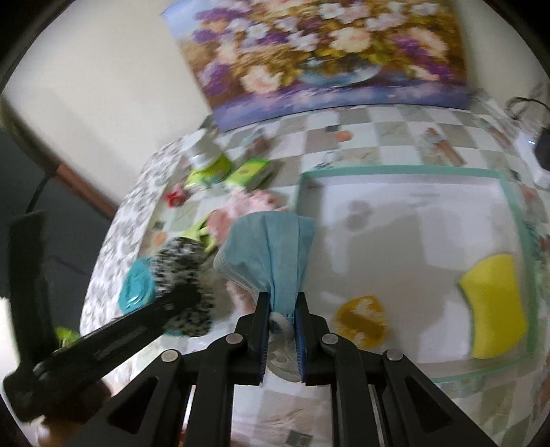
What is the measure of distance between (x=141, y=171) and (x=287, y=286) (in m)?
0.764

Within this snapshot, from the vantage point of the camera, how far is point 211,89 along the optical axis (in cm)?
38.1

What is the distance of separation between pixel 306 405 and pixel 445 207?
0.889ft

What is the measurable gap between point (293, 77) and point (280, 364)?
1.514 ft

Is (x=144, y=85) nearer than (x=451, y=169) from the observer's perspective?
No

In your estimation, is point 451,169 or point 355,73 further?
point 355,73

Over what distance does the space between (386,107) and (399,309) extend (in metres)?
0.365

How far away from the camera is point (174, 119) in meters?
0.545

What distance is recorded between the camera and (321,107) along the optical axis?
0.369 metres

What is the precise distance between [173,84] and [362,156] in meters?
0.557

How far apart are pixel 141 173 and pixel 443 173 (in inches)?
32.39

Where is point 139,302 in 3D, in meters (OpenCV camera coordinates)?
(-0.156, 0.068, 0.193)

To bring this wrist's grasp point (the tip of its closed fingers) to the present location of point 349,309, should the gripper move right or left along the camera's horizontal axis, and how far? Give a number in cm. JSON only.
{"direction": "right", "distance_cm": 6.5}

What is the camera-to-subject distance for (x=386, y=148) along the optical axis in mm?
267

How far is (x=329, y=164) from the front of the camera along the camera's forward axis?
29.3 centimetres

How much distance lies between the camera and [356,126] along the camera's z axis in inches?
12.22

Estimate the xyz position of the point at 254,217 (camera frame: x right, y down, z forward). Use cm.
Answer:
(-1.5, -1.6, 13.1)

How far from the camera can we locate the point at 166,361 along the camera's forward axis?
6.1 cm

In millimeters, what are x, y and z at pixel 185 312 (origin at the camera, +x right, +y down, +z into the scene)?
(-75, 56, 154)

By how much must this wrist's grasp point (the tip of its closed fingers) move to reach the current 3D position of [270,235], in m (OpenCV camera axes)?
(-0.006, -0.041, -0.004)

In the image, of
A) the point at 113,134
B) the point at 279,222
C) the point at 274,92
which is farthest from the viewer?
the point at 113,134

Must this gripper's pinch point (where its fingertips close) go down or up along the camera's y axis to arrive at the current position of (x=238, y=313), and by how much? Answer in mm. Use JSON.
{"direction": "down", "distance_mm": 49}

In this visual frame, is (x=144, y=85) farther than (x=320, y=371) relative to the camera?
Yes

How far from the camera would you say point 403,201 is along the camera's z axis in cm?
22.1

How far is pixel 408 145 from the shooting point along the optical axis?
25.4 cm

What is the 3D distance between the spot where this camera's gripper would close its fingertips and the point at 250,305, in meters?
0.088

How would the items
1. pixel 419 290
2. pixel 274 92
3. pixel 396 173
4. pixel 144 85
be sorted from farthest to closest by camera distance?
pixel 144 85
pixel 274 92
pixel 396 173
pixel 419 290
